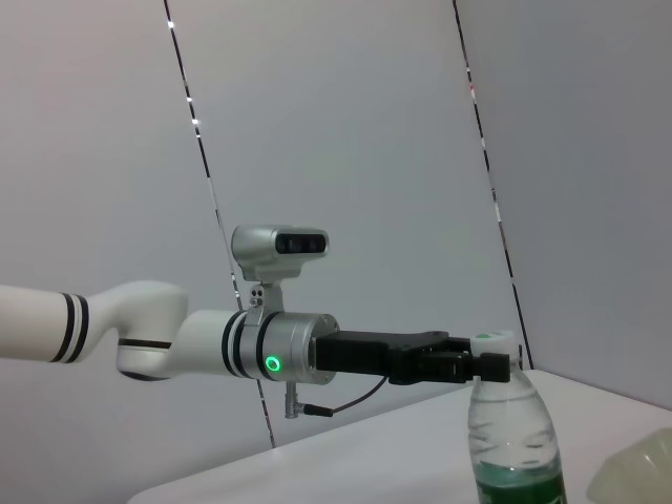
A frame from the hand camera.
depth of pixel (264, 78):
87.3cm
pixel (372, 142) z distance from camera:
91.1cm
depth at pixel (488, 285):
96.0cm
